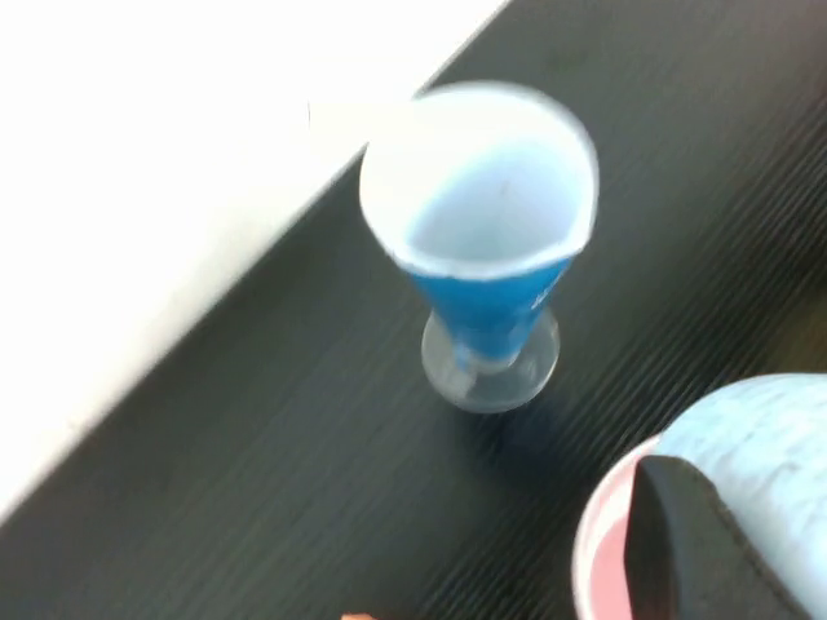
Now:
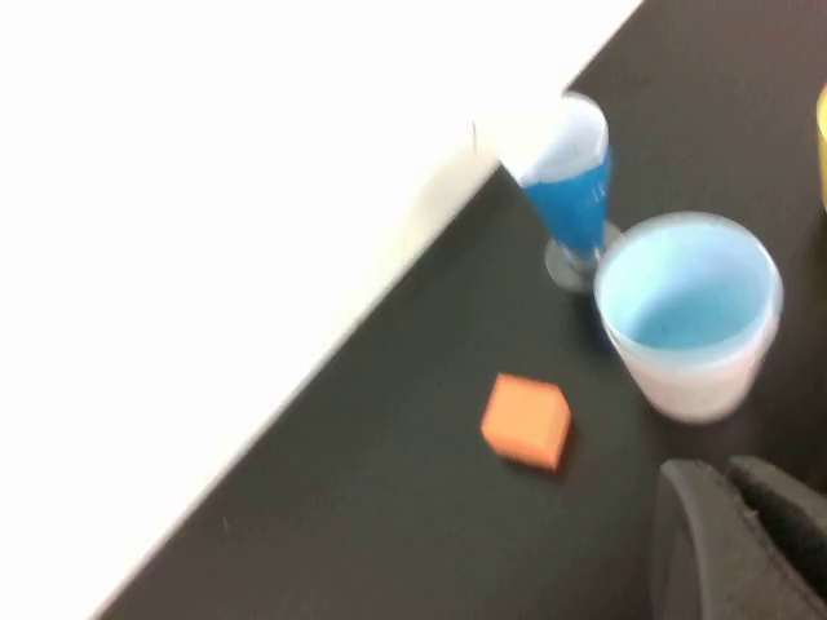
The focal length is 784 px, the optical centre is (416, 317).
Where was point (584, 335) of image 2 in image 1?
[484, 478]
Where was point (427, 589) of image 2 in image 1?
out of view
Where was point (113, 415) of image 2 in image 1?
out of view
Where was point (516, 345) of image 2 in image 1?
[370, 487]
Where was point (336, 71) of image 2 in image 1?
out of view
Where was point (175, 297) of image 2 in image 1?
out of view
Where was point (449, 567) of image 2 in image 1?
out of view
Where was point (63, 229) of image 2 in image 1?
out of view
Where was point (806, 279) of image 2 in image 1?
out of view
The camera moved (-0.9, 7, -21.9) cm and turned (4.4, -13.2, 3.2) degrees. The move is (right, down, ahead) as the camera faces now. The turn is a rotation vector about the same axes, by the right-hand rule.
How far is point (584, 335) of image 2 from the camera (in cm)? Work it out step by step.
Same point in image 1: (484, 478)
Lens distortion: small
Without the rotation = (484, 478) rotated by (-4.4, 13.2, -3.2) degrees = (688, 542)
Shift in y = 542 − 335 = 207 px
Pixels from centre = 542 − 317 = 225 px
Depth = (focal length × move down − pixels from centre × move ahead) ÷ shift = (784 × 7 − 225 × (-21.9)) ÷ 207 = (5488 − (-4927.5)) ÷ 207 = 10415.5 ÷ 207 = 50.3 cm
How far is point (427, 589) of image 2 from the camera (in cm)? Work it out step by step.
Same point in image 1: out of view, so can't triangulate
Depth ≈ 45.5 cm
